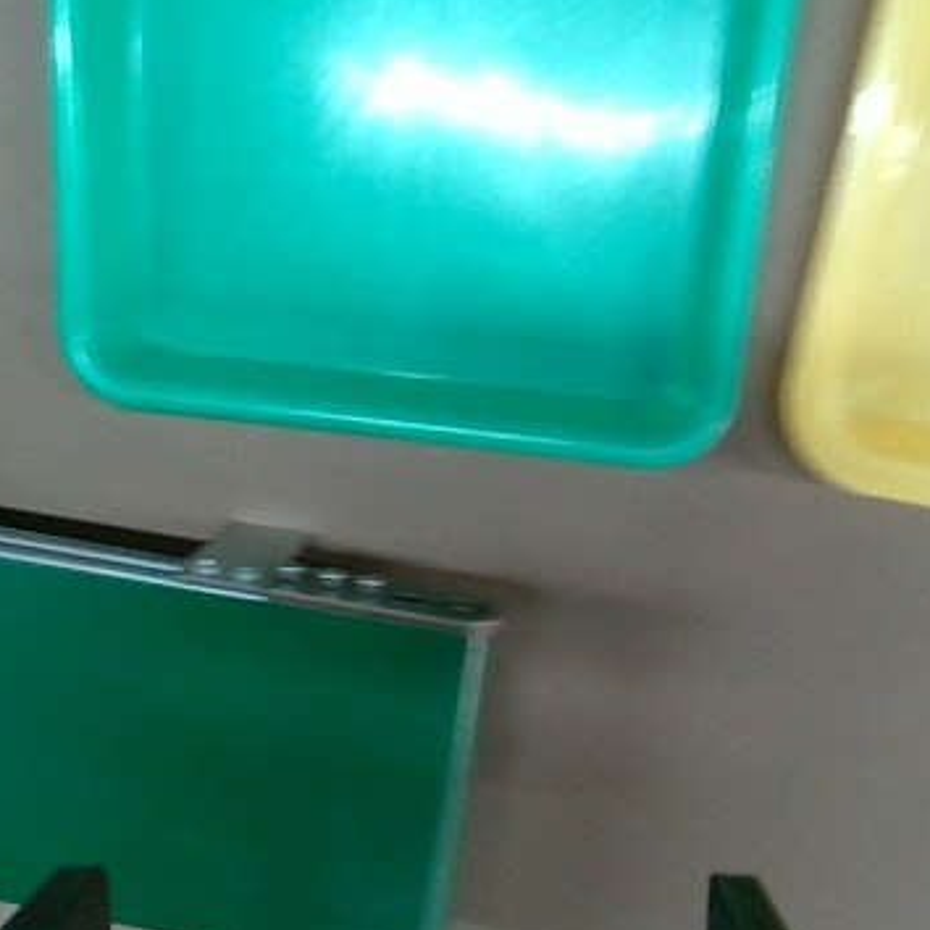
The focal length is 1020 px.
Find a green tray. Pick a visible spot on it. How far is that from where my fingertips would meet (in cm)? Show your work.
Where the fingertips would meet: at (418, 899), depth ≈ 16.4 cm
Green tray: at (416, 158), depth ≈ 37.0 cm
Forward = object depth − fingertip depth = 37.0 − 16.4 = 20.6 cm
Right of the fingertips ≈ -1.4 cm
Down from the fingertips ≈ -19.5 cm
Total distance = √(forward² + right² + down²) = √(20.6² + (-1.4)² + (-19.5)²) = 28.4 cm
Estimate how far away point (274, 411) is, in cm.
38.1
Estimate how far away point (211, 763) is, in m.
0.375
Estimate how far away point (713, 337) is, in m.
0.361
